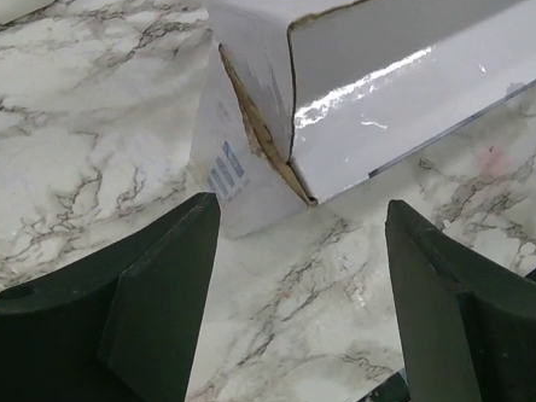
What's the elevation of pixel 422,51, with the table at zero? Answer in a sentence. Relative to the table, the height of pixel 422,51 is 206 mm.
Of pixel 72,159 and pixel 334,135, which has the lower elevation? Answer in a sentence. The one that's lower is pixel 72,159.
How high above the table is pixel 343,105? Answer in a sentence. Measured up from the table, pixel 343,105 is at 205 mm.
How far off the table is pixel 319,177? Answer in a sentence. Relative to the table, the height of pixel 319,177 is 206 mm.
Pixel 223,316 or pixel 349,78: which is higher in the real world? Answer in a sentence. Of pixel 223,316 and pixel 349,78, pixel 349,78 is higher.
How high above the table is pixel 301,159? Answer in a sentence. Pixel 301,159 is 205 mm above the table.
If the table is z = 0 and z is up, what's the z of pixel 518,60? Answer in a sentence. Measured up from the table, pixel 518,60 is at 206 mm.
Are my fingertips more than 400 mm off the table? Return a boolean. False.
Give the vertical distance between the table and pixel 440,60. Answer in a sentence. Pixel 440,60 is 206 mm above the table.
